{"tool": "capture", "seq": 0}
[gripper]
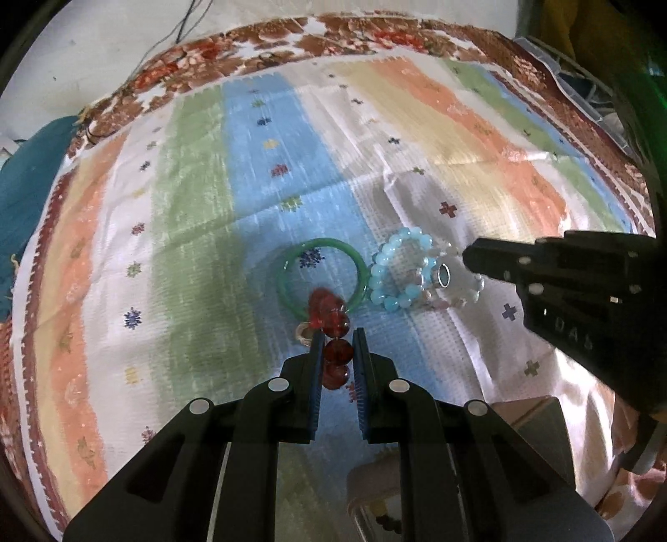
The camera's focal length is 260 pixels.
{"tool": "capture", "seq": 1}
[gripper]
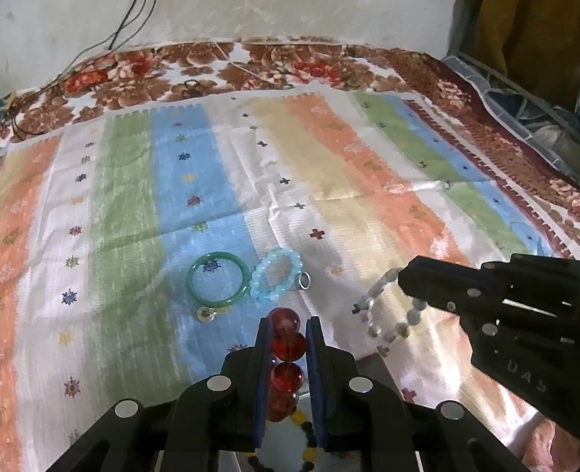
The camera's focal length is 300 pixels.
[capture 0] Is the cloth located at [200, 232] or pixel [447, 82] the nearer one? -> The cloth located at [200, 232].
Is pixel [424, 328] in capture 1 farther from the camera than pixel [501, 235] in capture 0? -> Yes.
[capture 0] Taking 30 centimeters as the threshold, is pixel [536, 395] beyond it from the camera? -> No.
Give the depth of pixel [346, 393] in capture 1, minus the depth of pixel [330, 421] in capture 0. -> -9.0 centimeters.
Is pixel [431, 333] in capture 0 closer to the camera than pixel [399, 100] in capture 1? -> Yes.
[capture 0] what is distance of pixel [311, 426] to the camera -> Approximately 6.6 centimeters.
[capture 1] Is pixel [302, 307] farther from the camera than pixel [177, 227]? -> No.
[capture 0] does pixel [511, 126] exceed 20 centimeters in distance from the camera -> Yes.
